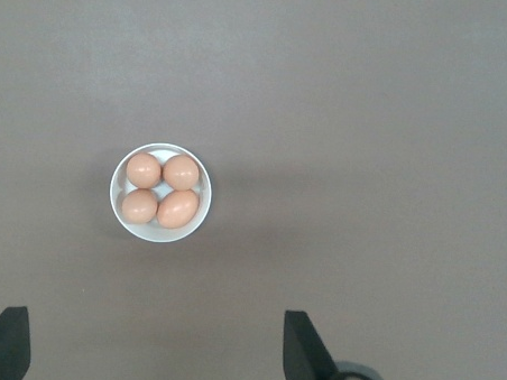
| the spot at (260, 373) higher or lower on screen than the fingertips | Lower. |
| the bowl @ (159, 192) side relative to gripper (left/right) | Left. |
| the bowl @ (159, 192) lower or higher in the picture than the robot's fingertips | Higher. |
